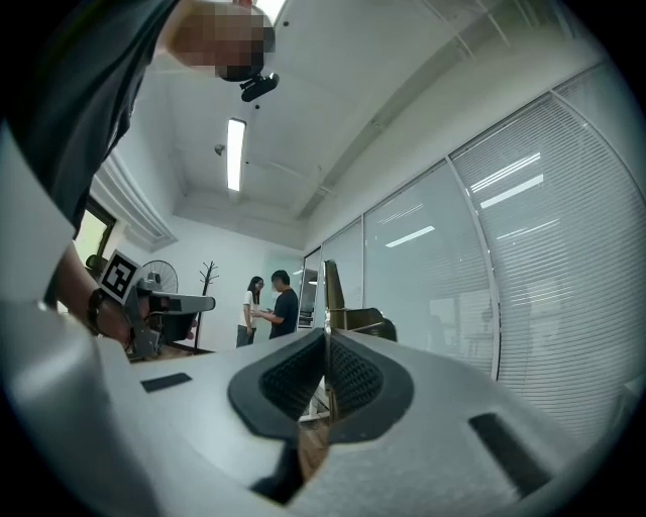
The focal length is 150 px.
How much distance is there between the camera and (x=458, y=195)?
82.1cm

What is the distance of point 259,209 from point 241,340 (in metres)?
2.85

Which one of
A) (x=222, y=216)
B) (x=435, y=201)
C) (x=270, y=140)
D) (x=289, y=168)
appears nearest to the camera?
(x=435, y=201)

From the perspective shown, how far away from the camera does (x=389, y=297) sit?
1.22 m

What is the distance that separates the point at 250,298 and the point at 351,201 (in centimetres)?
213.0

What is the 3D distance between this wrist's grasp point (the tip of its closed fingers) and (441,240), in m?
1.16

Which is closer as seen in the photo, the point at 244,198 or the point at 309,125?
the point at 309,125

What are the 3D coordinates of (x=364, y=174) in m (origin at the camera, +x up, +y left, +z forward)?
(1.155, -0.582, 1.967)

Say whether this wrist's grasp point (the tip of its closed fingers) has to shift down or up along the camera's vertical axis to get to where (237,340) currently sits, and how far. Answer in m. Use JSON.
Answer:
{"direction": "down", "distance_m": 1.192}

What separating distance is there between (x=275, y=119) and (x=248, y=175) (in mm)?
1314

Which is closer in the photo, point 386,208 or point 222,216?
point 386,208

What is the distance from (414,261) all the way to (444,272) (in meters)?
0.26

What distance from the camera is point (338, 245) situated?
87.77 inches

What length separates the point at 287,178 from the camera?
2.73 metres

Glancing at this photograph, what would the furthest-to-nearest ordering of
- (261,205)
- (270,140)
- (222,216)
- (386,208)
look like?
(261,205), (222,216), (270,140), (386,208)

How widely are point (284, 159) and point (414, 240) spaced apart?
2388 mm

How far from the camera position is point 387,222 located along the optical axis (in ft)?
4.73

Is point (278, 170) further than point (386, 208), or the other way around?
point (278, 170)

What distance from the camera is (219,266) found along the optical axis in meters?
2.69

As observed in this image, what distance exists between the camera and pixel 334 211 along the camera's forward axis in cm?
258.7

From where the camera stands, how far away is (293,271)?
3.38 meters

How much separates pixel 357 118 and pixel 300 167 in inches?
50.77

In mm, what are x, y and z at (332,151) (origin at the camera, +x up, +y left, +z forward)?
(1546, -131, 2010)

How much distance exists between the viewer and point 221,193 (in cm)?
303.7

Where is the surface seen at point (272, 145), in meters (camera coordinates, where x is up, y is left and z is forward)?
(1.746, 0.822, 2.044)

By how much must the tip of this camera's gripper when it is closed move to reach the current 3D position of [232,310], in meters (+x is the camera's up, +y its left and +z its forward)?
(-1.006, 1.750, 2.483)

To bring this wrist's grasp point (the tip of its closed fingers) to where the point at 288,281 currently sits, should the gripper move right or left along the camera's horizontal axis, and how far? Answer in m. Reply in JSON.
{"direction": "left", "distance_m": 0.511}
